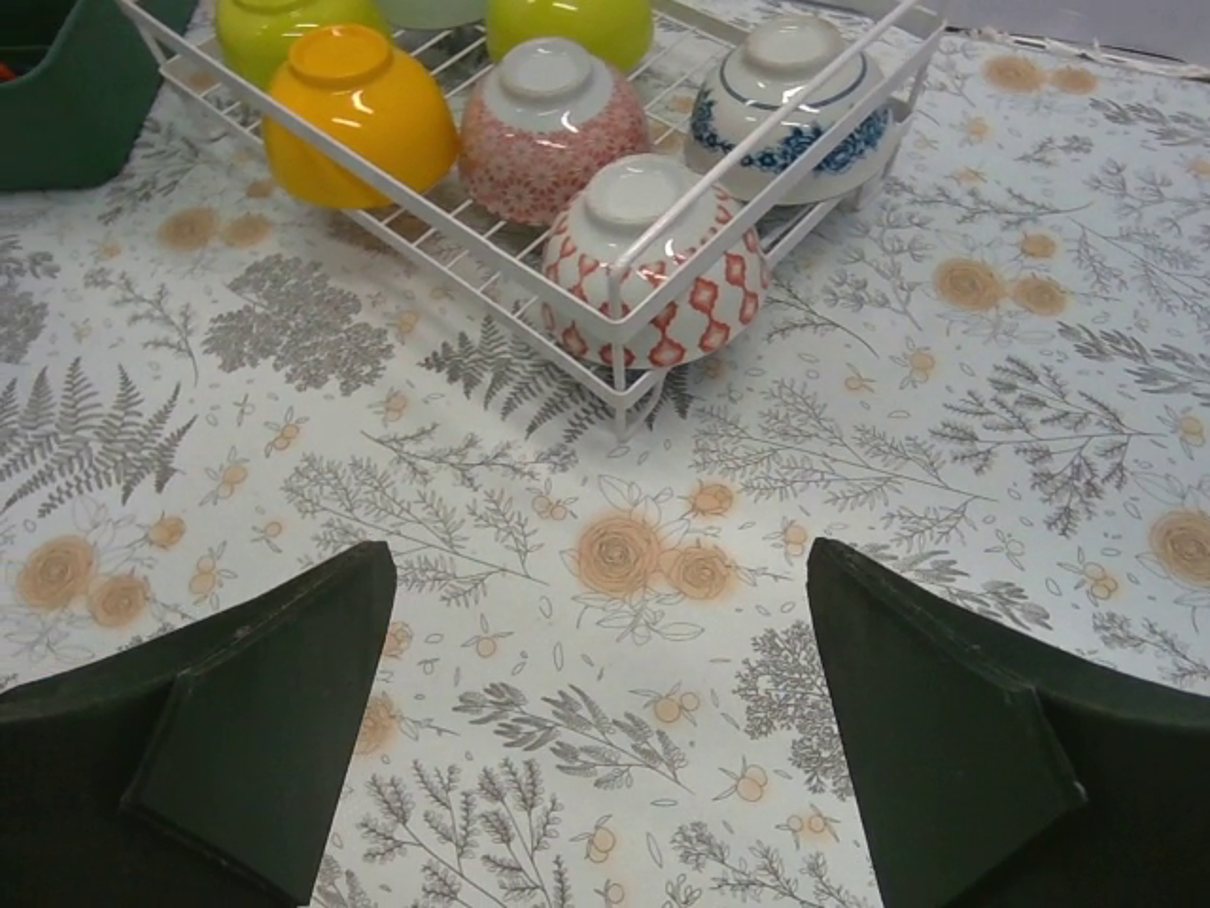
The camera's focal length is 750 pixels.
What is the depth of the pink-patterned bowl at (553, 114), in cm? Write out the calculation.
Physical span ≈ 10.2 cm
Edge pixels: (466, 185), (617, 72)
Span in pixels = √((617 − 466)² + (185 − 72)²) = 189 px
Distance = focal length × physical span / span in pixels = 750 × 10.2 / 189 = 40.5 cm
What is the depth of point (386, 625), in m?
0.15
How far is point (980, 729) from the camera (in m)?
0.08
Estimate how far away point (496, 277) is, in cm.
45.2
